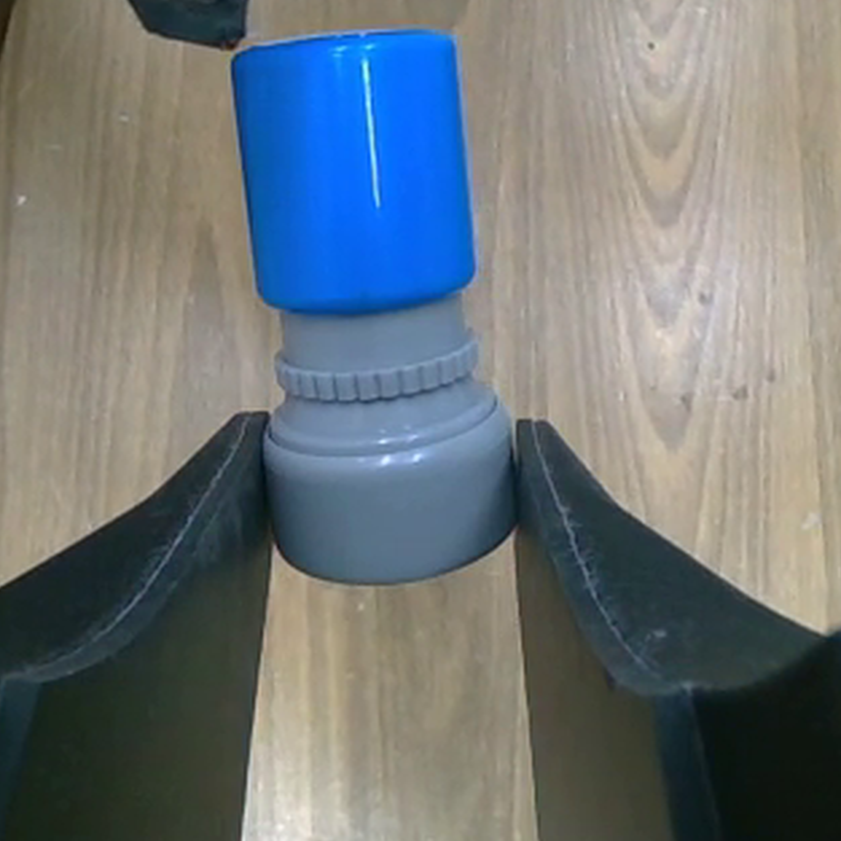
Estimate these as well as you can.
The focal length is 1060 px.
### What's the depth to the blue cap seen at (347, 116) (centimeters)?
About 11.4 cm

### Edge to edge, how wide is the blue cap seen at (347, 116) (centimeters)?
About 2.6 cm

